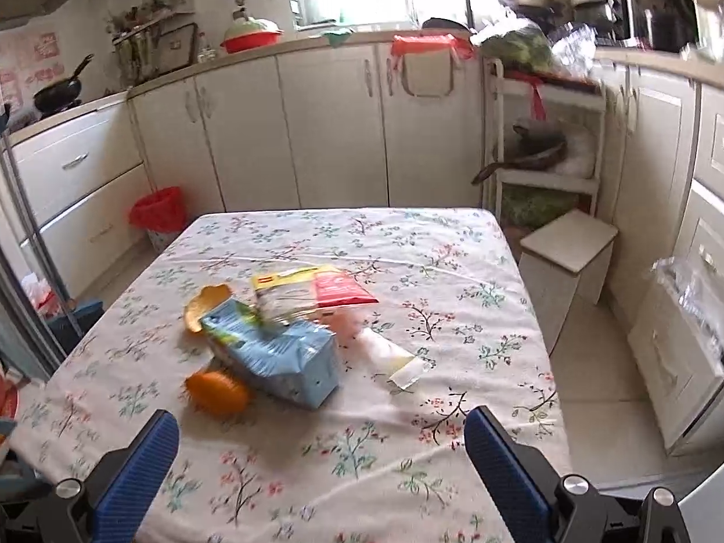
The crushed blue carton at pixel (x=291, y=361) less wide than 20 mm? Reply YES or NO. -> NO
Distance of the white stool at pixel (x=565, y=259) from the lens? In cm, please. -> 65.9 cm
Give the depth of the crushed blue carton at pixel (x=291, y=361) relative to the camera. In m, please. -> 0.246 m
